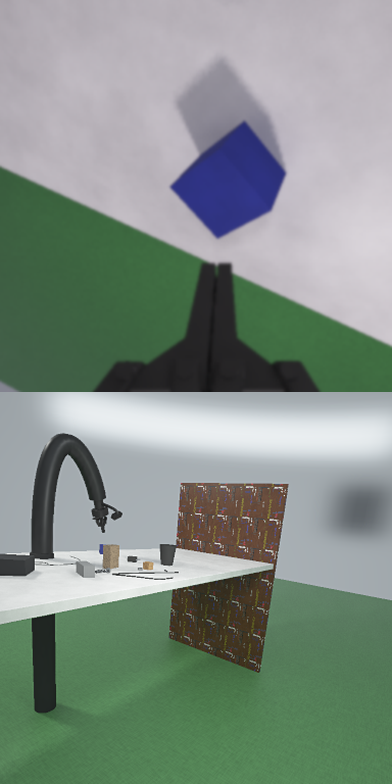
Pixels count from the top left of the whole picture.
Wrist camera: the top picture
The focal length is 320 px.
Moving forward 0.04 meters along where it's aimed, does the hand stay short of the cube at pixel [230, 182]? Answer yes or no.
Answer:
yes
